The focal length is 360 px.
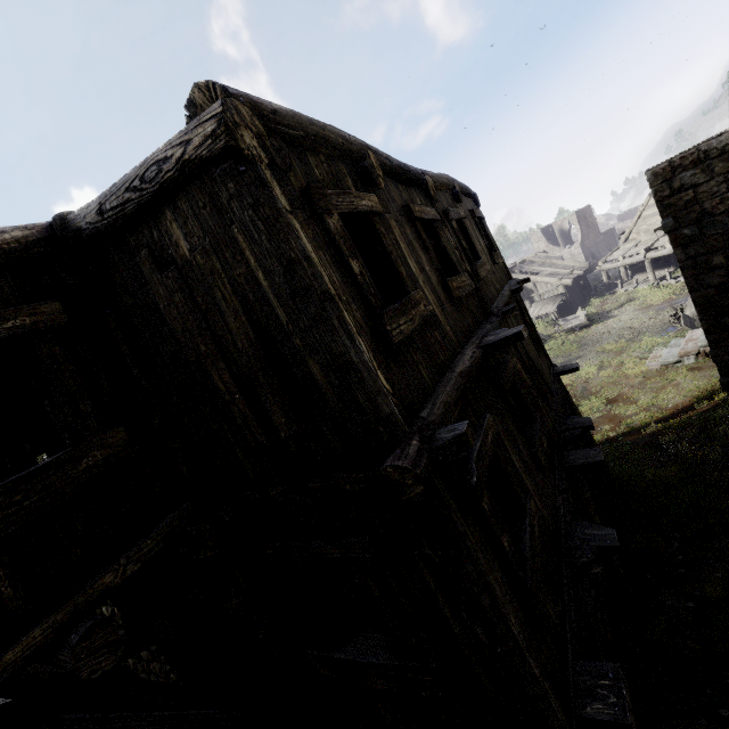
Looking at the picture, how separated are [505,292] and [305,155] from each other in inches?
243

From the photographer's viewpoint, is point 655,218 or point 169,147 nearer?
point 169,147

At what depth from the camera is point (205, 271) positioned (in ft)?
9.34

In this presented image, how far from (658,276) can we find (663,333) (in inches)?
520

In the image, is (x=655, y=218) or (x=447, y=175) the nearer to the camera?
(x=447, y=175)

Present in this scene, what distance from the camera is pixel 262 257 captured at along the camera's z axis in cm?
253

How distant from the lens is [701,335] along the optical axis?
15414 mm

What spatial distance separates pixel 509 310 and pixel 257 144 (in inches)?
209

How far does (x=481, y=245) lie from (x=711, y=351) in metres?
5.38

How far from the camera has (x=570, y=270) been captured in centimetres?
3403

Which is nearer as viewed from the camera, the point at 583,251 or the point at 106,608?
the point at 106,608

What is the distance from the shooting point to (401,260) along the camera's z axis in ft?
13.5

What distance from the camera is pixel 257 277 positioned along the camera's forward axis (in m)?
2.61

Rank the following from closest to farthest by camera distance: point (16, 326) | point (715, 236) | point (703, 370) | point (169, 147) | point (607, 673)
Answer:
point (169, 147) < point (16, 326) < point (607, 673) < point (715, 236) < point (703, 370)

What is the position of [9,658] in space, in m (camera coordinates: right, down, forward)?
(-2.15, 1.78, 2.21)

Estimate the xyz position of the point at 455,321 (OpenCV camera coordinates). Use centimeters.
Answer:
(118, -56, 475)

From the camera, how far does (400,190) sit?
17.0ft

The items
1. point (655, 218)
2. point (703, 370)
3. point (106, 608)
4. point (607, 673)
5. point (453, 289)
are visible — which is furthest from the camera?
point (655, 218)

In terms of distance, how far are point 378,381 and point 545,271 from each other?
38139 millimetres

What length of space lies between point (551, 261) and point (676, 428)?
2923 centimetres

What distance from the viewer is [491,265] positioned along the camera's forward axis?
841cm

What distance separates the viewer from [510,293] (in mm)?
8414

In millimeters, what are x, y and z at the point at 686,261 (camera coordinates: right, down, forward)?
(6614, -2119, 7492)
